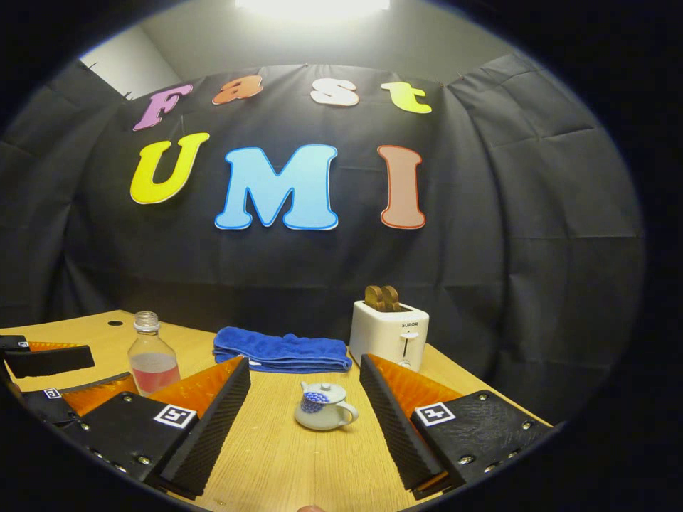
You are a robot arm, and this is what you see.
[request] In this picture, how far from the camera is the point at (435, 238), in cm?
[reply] 68.0 centimetres
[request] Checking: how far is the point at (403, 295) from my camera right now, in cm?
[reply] 65.8 centimetres
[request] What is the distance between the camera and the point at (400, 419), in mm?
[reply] 71 millimetres
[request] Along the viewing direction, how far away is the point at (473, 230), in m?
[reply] 0.644 metres
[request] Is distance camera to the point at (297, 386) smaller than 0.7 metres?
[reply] yes
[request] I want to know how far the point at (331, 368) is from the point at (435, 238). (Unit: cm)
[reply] 52.3 centimetres
